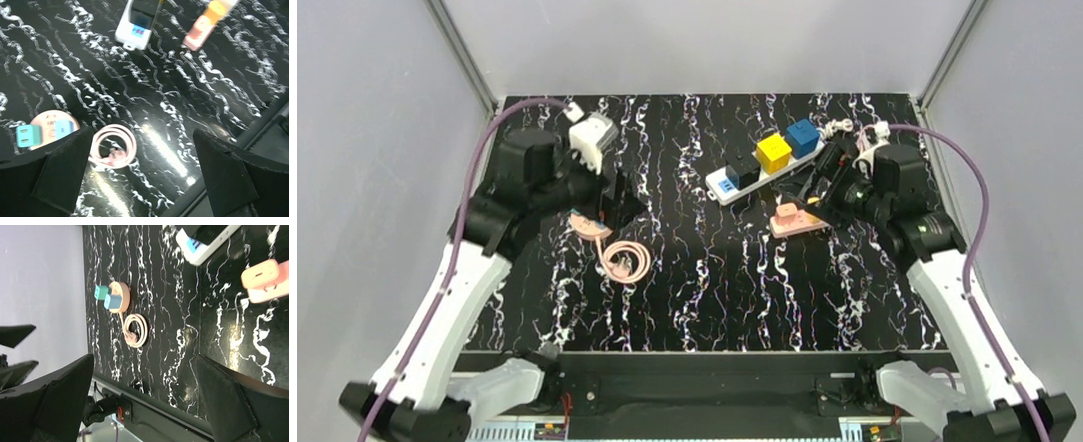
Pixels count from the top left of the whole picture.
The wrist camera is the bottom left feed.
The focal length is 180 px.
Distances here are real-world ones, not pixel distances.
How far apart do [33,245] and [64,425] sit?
84.7 centimetres

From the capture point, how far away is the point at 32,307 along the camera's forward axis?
724mm

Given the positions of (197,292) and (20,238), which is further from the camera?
(20,238)

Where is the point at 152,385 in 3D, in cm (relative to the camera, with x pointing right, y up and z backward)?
(1.7, -14.7, -51.6)

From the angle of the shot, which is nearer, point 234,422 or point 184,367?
point 234,422

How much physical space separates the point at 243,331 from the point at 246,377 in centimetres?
25.8

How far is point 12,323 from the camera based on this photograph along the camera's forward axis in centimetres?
68.5

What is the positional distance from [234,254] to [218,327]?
13.6 cm

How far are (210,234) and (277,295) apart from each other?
146 millimetres

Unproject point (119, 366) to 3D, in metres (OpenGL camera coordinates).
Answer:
(-0.095, -0.112, -0.635)

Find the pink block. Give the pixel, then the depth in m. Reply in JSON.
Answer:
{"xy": [266, 279], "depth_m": 0.228}

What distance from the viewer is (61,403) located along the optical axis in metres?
0.094

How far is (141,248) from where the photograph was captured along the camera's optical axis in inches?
19.81

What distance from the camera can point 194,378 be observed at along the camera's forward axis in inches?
15.89

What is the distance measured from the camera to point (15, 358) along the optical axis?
0.700 m

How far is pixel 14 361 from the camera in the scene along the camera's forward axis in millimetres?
697

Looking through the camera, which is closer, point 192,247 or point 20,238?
point 192,247

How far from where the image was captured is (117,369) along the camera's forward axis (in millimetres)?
652
